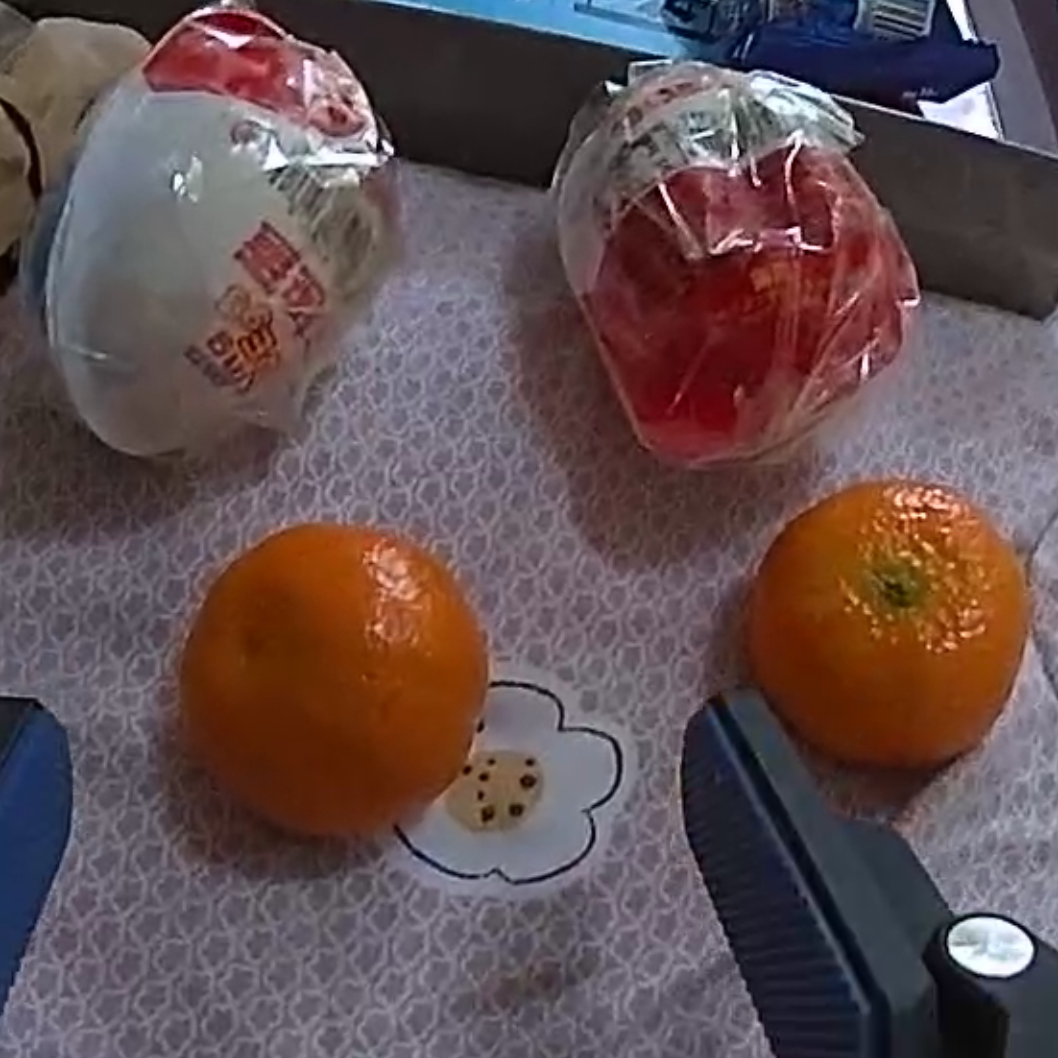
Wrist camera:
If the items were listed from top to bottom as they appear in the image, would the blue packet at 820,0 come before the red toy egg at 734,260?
Yes.

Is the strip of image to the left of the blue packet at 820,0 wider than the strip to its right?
Yes.

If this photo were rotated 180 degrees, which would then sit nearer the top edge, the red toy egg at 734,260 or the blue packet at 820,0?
The red toy egg.

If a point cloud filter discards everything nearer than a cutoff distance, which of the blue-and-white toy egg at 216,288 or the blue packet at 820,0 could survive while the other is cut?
The blue packet.

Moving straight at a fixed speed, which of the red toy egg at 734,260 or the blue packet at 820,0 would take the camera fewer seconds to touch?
The red toy egg.

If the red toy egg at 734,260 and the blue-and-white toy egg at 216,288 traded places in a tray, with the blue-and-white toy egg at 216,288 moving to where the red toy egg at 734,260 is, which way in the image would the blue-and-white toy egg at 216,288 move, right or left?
Right.

